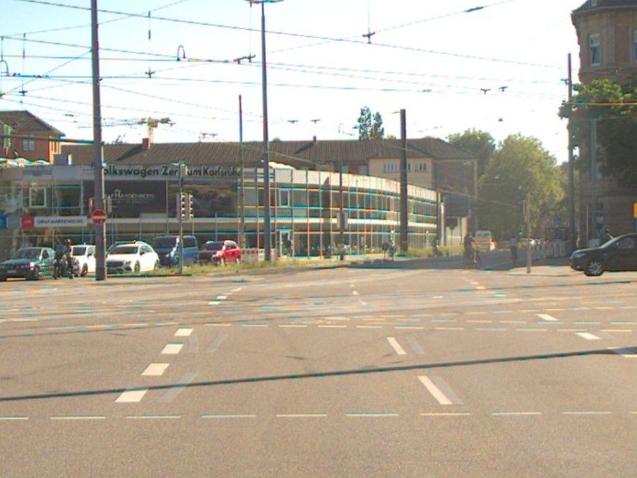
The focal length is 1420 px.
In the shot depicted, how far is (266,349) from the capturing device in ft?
68.2

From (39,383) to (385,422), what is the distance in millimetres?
5158

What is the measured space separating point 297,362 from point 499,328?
24.1ft

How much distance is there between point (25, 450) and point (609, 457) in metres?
4.45

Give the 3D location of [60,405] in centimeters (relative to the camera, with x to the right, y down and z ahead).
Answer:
(-257, 158, 1405)

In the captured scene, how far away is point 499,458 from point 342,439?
1.49 m

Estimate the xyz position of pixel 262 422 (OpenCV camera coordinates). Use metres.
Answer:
(-0.51, 1.57, 12.73)

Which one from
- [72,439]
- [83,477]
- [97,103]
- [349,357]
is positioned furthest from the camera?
[97,103]

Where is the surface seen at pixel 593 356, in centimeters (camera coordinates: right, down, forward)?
(387, 157, 2006)

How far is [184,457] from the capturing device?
10.4m

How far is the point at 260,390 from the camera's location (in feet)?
50.9

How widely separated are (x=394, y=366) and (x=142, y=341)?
5.21m

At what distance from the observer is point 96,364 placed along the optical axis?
61.4 ft

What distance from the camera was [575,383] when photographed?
16617 mm

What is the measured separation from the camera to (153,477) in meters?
9.57

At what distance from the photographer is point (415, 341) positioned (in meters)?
22.6

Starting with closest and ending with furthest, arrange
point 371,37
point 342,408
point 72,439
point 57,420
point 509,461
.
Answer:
point 509,461, point 72,439, point 57,420, point 342,408, point 371,37

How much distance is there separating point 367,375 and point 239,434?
5407 millimetres

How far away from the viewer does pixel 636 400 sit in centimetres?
1486

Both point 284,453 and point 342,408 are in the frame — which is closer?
point 284,453

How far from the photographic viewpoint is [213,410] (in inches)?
542

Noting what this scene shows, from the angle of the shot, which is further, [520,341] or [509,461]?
[520,341]
